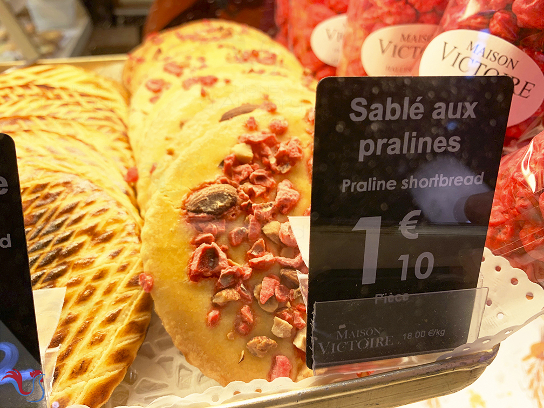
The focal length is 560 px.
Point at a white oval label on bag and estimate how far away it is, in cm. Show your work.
Pixel: (395, 49)
Edge pixels: (362, 66), (436, 26)
Span in the image = sqrt((436 - 362)**2 + (66 - 26)**2) = 84 px
Real span ~ 3.6 cm
Depth = focal length * real span / span in the image = 560 * 3.6 / 84 = 24.0 cm
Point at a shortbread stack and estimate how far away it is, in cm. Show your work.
Pixel: (224, 195)
Edge pixels: (208, 20), (240, 380)
Span in the image = sqrt((240 - 208)**2 + (380 - 20)**2) = 361 px
Real span ~ 12.7 cm
Depth = focal length * real span / span in the image = 560 * 12.7 / 361 = 19.7 cm
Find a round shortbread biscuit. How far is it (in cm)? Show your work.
Pixel: (196, 290)
Edge pixels: (224, 383), (226, 122)
Span in the image = sqrt((226 - 224)**2 + (383 - 122)**2) = 261 px
Real span ~ 8.8 cm
Depth = focal length * real span / span in the image = 560 * 8.8 / 261 = 18.9 cm
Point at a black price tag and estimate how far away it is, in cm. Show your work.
Pixel: (402, 205)
Edge pixels: (369, 359), (428, 79)
Span in the image = sqrt((428 - 369)**2 + (359 - 79)**2) = 286 px
Real span ~ 8.3 cm
Depth = focal length * real span / span in the image = 560 * 8.3 / 286 = 16.3 cm
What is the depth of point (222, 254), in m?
0.184
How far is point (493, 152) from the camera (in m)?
0.164
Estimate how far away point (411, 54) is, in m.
0.239
